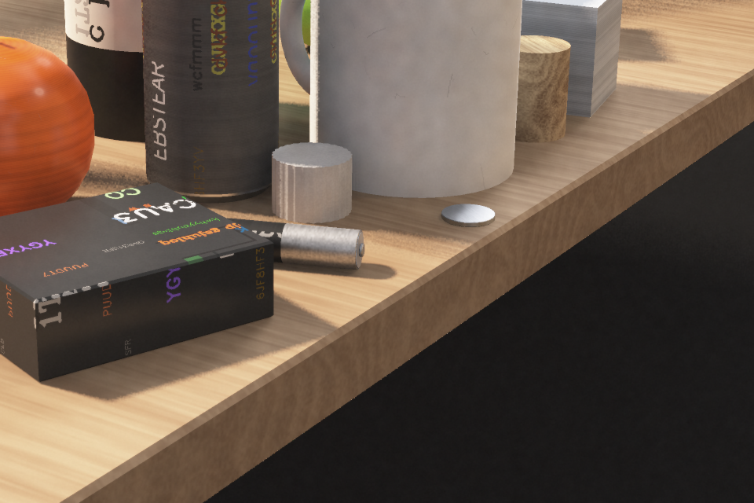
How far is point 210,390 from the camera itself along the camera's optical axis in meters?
0.540

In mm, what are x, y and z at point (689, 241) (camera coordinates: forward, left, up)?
(1240, -219, 7)

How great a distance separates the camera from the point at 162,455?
1.668ft

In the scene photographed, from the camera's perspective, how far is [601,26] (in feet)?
2.644

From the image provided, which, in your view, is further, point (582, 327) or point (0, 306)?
point (582, 327)

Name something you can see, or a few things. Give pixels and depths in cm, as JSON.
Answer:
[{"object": "battery", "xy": [311, 244], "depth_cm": 62.8}, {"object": "coin", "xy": [468, 215], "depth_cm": 68.2}]

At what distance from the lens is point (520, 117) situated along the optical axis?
2.536 ft

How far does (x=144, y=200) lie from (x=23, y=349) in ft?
0.294

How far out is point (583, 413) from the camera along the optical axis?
1331 mm

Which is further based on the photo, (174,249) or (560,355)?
(560,355)

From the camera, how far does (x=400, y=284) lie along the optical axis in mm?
621

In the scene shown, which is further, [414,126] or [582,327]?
[582,327]

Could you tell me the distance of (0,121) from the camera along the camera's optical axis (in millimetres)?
623

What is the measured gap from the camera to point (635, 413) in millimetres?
1307

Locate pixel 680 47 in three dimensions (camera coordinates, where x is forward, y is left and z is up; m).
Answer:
(0.934, -0.160, 0.107)

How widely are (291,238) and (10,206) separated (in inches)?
4.04

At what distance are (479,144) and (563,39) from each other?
0.120 m

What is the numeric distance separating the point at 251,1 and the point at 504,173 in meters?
0.131
